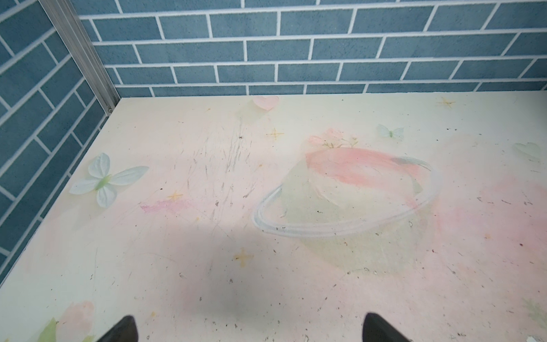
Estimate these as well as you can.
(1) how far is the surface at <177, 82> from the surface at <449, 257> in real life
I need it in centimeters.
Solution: Around 53.3 centimeters, point to point.
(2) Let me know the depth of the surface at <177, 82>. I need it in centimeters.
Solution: Depth: 48.8 centimeters.
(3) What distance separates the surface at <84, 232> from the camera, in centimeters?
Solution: It's 27.6 centimeters away.
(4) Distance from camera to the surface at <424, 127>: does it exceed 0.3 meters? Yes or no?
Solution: yes
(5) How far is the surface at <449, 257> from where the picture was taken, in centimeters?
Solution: Maybe 28.1 centimeters.
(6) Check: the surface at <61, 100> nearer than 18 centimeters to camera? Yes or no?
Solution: no
